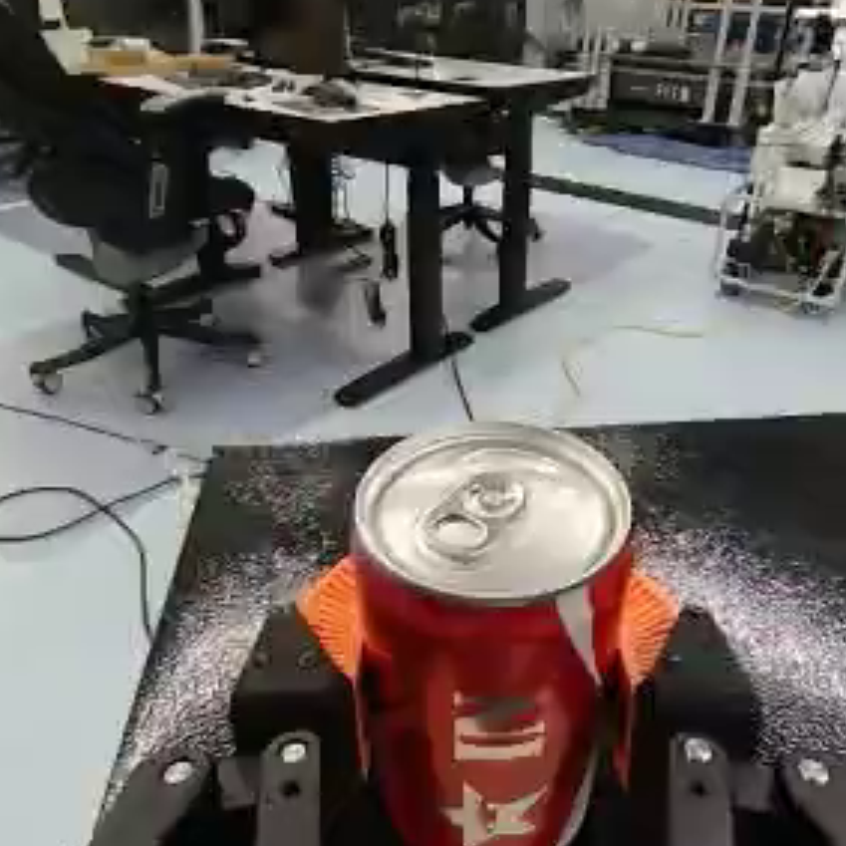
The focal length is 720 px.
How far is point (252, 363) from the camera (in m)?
2.31
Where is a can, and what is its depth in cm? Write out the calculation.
Position in the image: (473, 680)
Edges: (363, 650), (617, 650)
Apparent size = 617 - 363 = 254 px
Real size: about 5.4 cm
Depth = focal length * real size / apparent size = 720 * 5.4 / 254 = 15.3 cm
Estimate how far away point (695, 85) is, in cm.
566.1
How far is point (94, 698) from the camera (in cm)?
123.8
